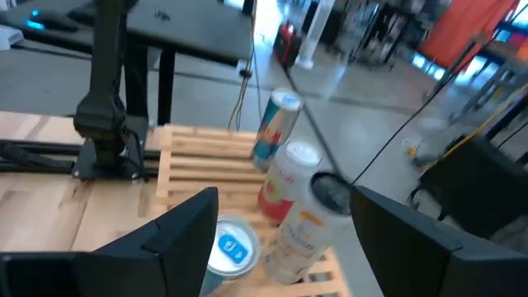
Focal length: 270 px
Would moving the gripper 5.4 cm in its pointing direction leave it still before the white can @ (318, 219)?

yes

In the wrist cam view, is the white can @ (318, 219) up or down from where the gripper points, and by how much? Roughly is fine.

down 9 cm

Is the white can @ (318, 219) located at the right of the gripper, in this picture?

yes

